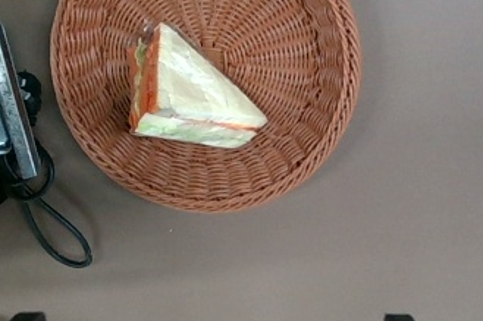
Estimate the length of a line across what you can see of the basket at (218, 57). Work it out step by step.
True size ~ 28.8 cm
Edge pixels: (52, 57), (360, 57)
Apparent size = 360 - 52 = 308 px
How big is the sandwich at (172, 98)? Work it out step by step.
True size ~ 12.5 cm
Edge pixels: (129, 58), (225, 147)
Apparent size = sqrt((225 - 129)**2 + (147 - 58)**2) = 131 px
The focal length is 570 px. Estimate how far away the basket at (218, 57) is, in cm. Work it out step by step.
Depth = focal length * true size / apparent size = 570 * 28.8 / 308 = 53.3 cm
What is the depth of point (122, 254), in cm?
65.5
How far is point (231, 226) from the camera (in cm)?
64.3
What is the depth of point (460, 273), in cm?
65.8
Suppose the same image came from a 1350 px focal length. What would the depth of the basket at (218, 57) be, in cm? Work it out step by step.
Depth = focal length * true size / apparent size = 1350 * 28.8 / 308 = 126.2 cm
